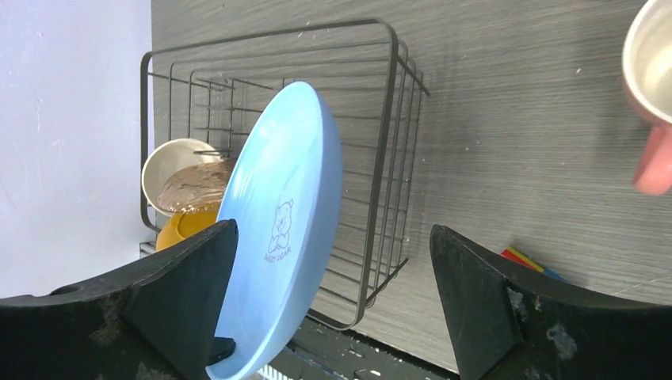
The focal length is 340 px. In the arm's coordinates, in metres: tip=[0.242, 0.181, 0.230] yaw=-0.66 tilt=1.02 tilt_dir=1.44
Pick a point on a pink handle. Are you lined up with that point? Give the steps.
Pink handle: at (651, 181)
Where the gripper would land if lowered straight down: (484, 200)
Offset right in the image ~ 0.110 m
Offset up in the image ~ 0.021 m
Image right, in the arm's axes = (cos(yaw), sin(yaw)) = (cos(-0.66), sin(-0.66)) = (0.790, -0.613)
Image up, in the arm's axes = (-sin(yaw), cos(yaw)) = (0.613, 0.790)
Move = offset right * image right + offset up * image up = 0.110 * (0.790, -0.613) + 0.021 * (0.613, 0.790) = (0.100, -0.051) m
New position = tip + move = (0.242, 0.181) + (0.100, -0.051) = (0.342, 0.130) m
Length of the move = sqrt(0.100**2 + (-0.051)**2) = 0.112 m
Lined up (within 0.02 m)? 0.112 >= 0.02, so no
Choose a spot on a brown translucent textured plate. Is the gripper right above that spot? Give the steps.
Brown translucent textured plate: at (192, 191)
Where the gripper would land if lowered straight down: (484, 200)
Offset right in the image ~ -0.293 m
Offset up in the image ~ 0.001 m
Image right, in the arm's axes = (cos(yaw), sin(yaw)) = (cos(-0.66), sin(-0.66)) = (0.790, -0.613)
Image up, in the arm's axes = (-sin(yaw), cos(yaw)) = (0.613, 0.790)
Move = offset right * image right + offset up * image up = -0.293 * (0.790, -0.613) + 0.001 * (0.613, 0.790) = (-0.231, 0.180) m
New position = tip + move = (0.242, 0.181) + (-0.231, 0.180) = (0.011, 0.361) m
Length of the move = sqrt((-0.231)**2 + 0.180**2) = 0.293 m
Lined up (within 0.02 m)? 0.293 >= 0.02, so no
